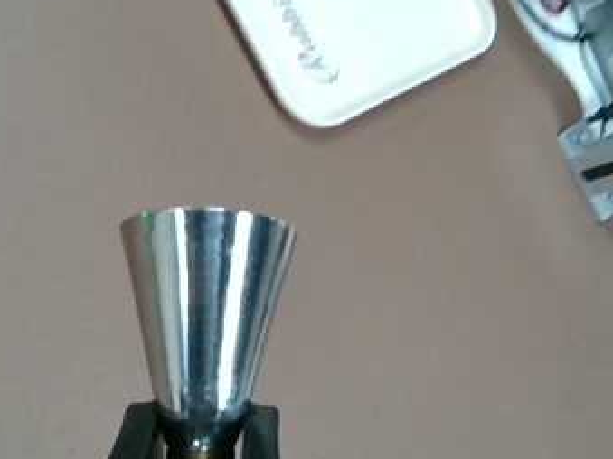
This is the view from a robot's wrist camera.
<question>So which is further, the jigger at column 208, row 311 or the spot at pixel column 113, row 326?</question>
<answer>The spot at pixel column 113, row 326</answer>
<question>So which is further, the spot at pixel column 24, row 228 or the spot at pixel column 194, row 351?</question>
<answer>The spot at pixel column 24, row 228</answer>
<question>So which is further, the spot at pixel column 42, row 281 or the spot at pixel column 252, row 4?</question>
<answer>The spot at pixel column 252, row 4</answer>
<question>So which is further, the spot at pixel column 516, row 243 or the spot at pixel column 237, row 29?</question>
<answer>The spot at pixel column 516, row 243</answer>
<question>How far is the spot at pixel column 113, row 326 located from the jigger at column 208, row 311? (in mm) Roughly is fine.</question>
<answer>266 millimeters</answer>
